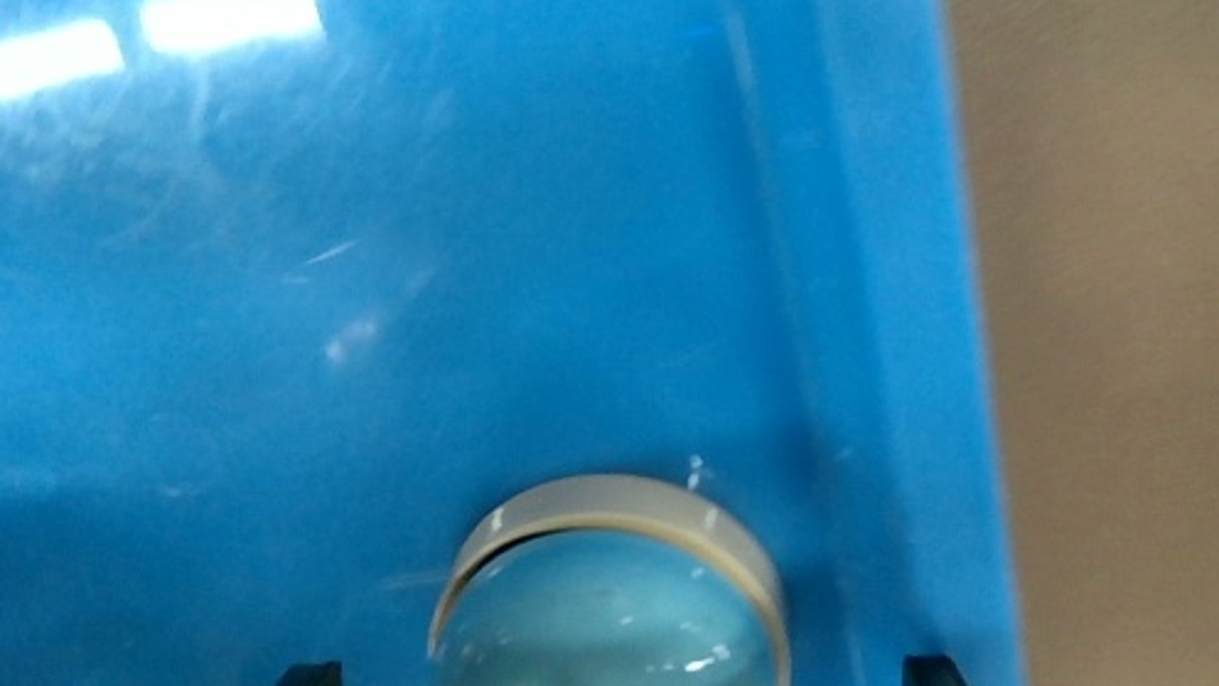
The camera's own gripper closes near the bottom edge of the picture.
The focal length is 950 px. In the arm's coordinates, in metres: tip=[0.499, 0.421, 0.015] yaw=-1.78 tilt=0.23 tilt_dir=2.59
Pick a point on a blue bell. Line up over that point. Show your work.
Blue bell: at (608, 684)
Where the gripper would land: (623, 677)
Offset right in the image ≈ 0.000 m
Offset up in the image ≈ 0.012 m
Image right, in the arm's axes = (cos(yaw), sin(yaw)) = (cos(-1.78), sin(-1.78)) = (-0.208, -0.978)
Image up, in the arm's axes = (-sin(yaw), cos(yaw)) = (0.978, -0.208)
Move = offset right × image right + offset up × image up = 0.000 × (-0.208, -0.978) + 0.012 × (0.978, -0.208) = (0.012, -0.002) m
New position = tip + move = (0.499, 0.421) + (0.012, -0.002) = (0.511, 0.419) m
Distance to move = √(0.012² + (-0.002)²) = 0.012 m
Lined up to begin with (within 0.02 m)? 0.012 < 0.02, so yes
